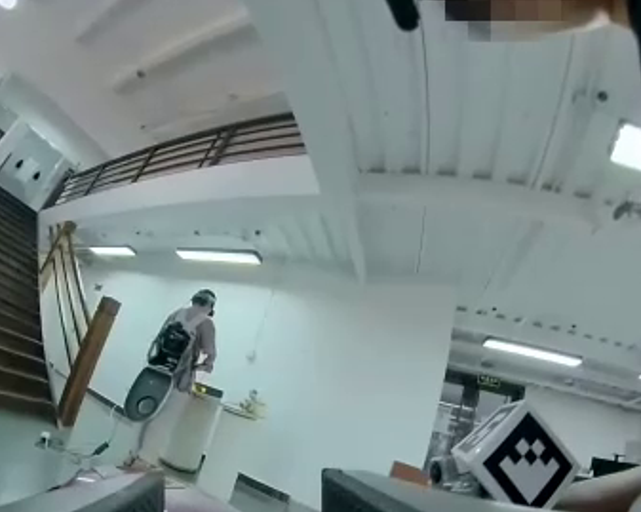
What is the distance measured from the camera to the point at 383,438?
2253 mm

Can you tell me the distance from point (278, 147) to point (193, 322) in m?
1.849

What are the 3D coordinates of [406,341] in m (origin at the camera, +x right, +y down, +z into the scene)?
(0.848, 0.787, 2.728)

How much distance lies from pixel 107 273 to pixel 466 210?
5.215 m

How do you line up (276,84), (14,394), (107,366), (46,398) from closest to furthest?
(14,394), (46,398), (107,366), (276,84)

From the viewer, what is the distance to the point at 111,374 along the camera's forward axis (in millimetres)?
3083

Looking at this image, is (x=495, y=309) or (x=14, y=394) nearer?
(x=14, y=394)

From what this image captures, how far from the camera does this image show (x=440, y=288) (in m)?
2.965

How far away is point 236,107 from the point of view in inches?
222.14

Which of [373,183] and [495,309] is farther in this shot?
[495,309]

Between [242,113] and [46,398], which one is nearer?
[46,398]

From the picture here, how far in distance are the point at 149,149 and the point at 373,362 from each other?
415.0 cm

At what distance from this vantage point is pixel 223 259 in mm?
3093

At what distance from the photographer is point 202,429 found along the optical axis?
2.029 metres

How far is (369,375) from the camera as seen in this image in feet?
8.517

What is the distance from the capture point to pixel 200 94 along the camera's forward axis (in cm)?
549.0

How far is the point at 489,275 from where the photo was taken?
2750 millimetres

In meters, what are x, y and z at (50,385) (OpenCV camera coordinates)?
(-2.477, 1.075, 1.701)

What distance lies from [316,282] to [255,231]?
881 mm

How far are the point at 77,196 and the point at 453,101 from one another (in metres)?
5.378

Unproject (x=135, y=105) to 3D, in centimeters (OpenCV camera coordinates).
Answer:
(-393.7, -375.8, 571.6)

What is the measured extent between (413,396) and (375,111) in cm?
226.1

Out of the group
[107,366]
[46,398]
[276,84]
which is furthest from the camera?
[276,84]
